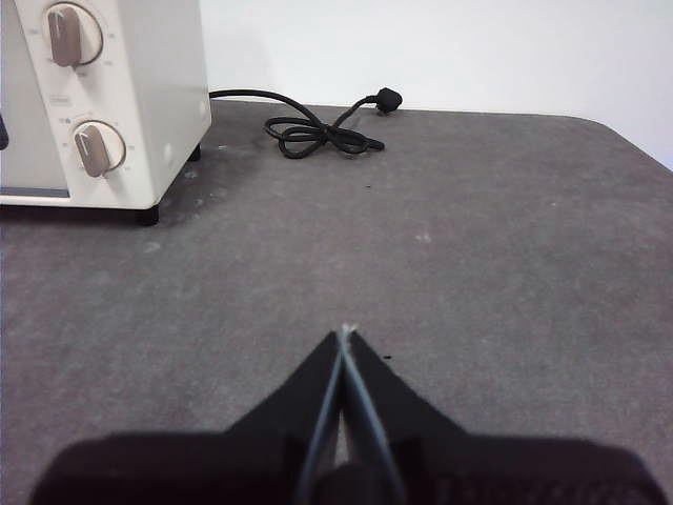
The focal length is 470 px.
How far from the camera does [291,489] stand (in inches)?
2.46

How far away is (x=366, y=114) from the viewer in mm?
714

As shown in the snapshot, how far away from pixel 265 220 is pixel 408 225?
5.14 inches

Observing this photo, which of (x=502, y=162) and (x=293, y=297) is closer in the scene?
(x=293, y=297)

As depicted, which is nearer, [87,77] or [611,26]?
[87,77]

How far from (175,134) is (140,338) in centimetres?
19.5

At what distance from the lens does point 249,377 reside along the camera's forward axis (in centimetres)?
27.5

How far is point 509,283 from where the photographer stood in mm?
369

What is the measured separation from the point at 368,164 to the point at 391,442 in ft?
1.631

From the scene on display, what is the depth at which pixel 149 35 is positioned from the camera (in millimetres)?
347

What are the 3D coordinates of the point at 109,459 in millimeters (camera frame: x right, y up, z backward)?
(-26, -23, -53)

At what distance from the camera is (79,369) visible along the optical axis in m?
0.271

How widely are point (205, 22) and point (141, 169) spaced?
1.323 ft

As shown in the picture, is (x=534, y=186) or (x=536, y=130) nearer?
(x=534, y=186)

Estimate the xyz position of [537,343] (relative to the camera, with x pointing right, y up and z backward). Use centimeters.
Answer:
(12.7, -6.1, -31.4)

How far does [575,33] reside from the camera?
2.224 feet

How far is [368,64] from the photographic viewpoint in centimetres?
70.5
